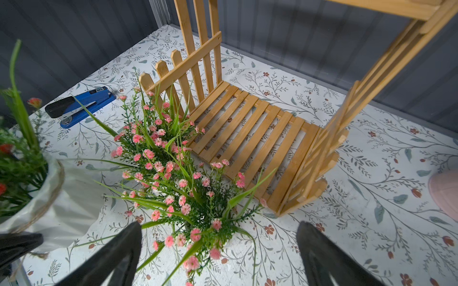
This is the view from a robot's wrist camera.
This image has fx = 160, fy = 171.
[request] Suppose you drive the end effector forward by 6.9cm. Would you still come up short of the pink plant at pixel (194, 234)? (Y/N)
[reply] N
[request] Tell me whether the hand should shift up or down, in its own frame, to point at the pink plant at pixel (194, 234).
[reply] Move the gripper down.
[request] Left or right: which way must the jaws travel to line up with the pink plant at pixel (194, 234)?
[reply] Going by the photo, left.
